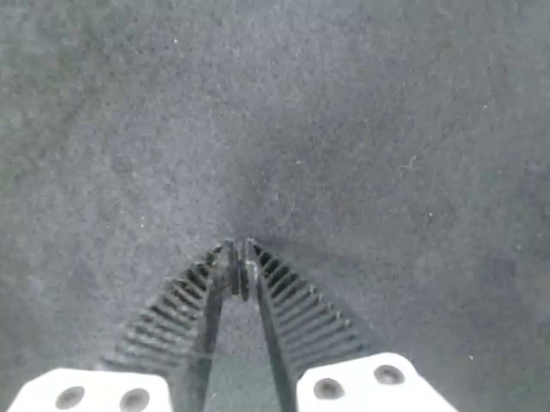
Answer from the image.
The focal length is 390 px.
Input: Can you see whether point 546,230 or point 268,279 is farther from the camera?
Output: Given point 546,230 and point 268,279, the farther one from the lens is point 546,230.
Input: Point 44,38: more than 2.5 inches from the lens or not? Return a boolean.
Output: True
Input: please estimate depth for point 462,53
Output: The photo places point 462,53 at a depth of 4.7 inches.
